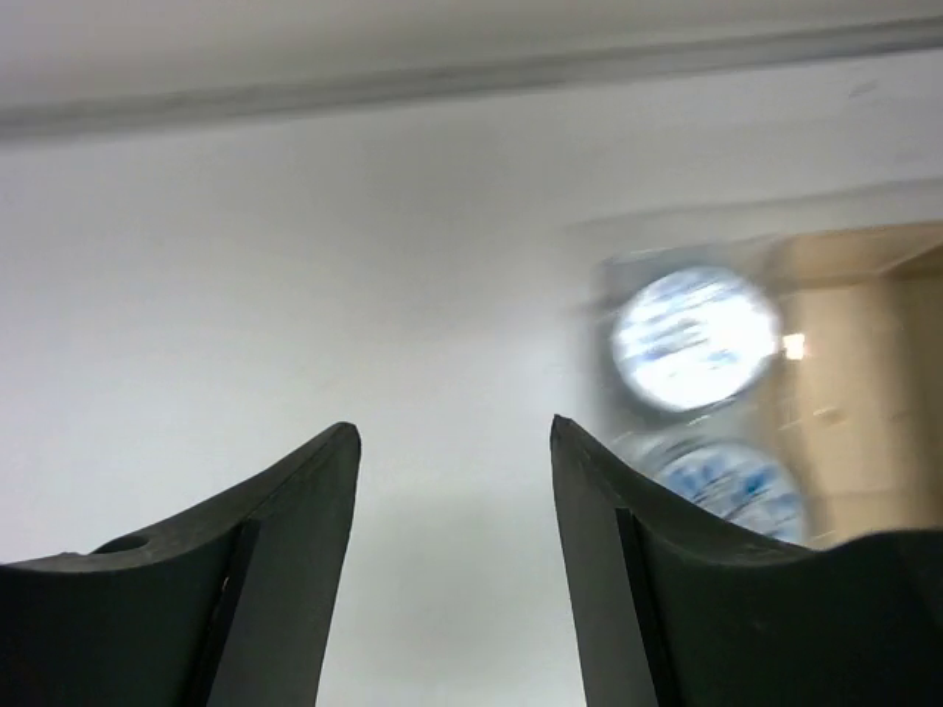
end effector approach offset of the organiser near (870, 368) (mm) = 110
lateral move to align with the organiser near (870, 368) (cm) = 22 right
